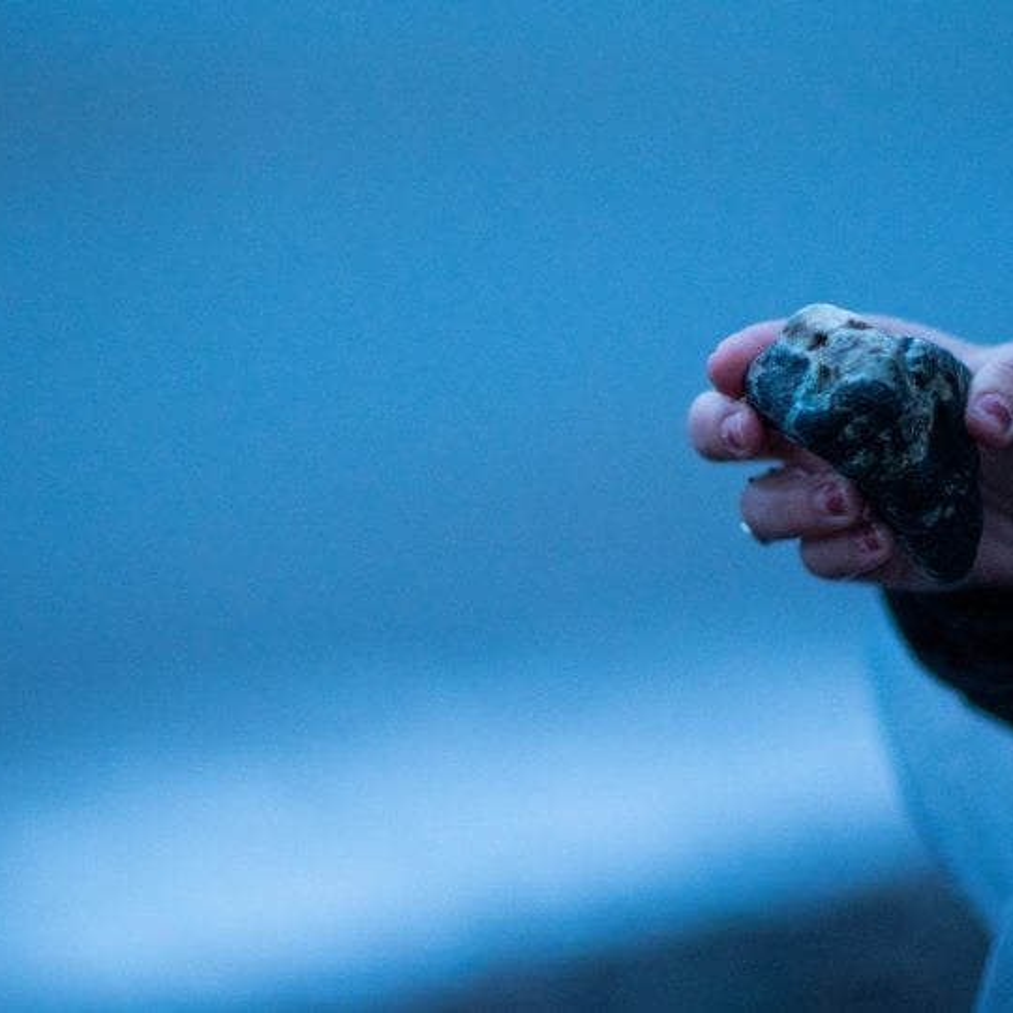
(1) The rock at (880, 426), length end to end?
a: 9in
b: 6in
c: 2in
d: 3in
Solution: d
